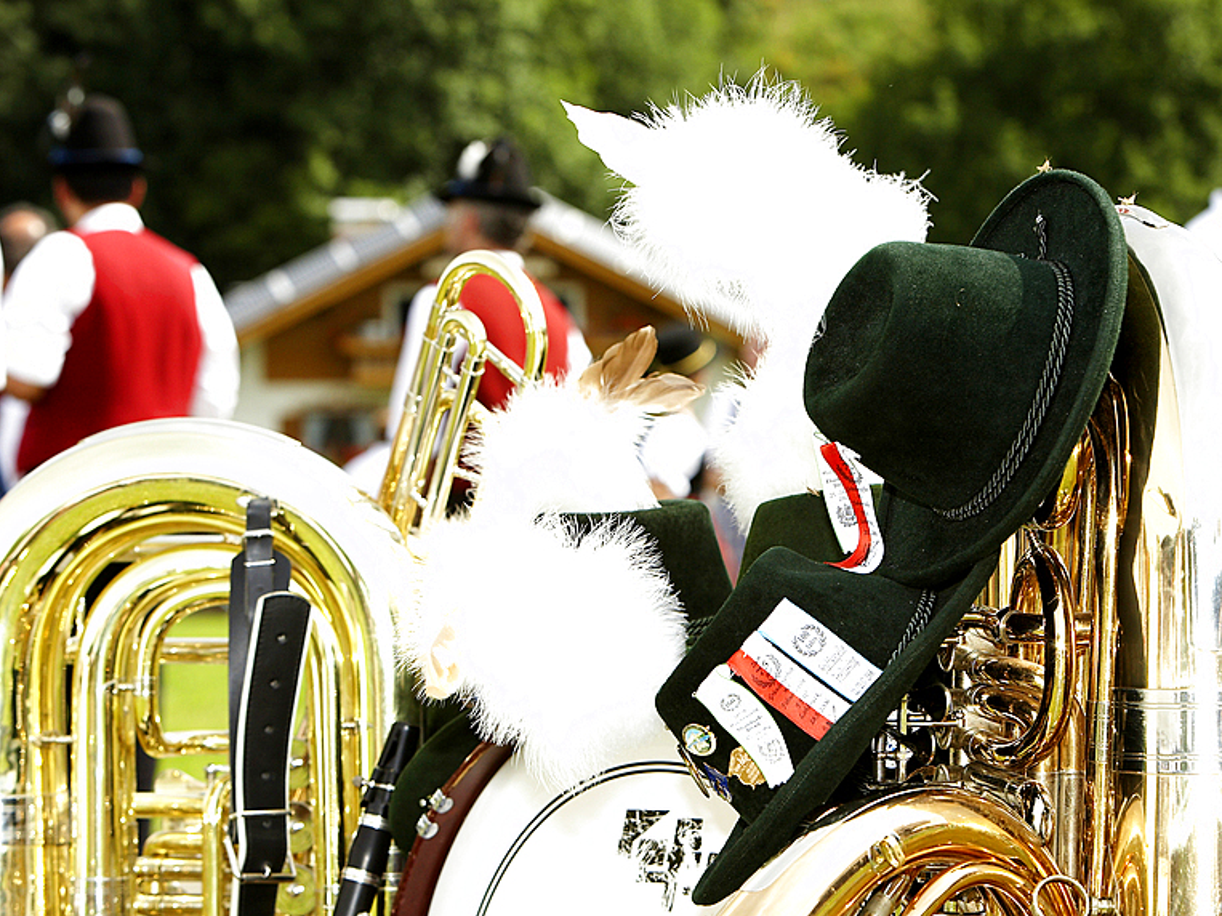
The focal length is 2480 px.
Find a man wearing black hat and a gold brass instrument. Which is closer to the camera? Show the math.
Man wearing black hat: at (111, 305), depth ≈ 459.1 cm
Gold brass instrument: at (454, 389), depth ≈ 265.3 cm
Compare the depths: 265.3 < 459.1
Closer to the camera: gold brass instrument
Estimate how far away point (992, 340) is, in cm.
190.2
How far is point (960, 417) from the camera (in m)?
1.91
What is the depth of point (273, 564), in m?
2.40
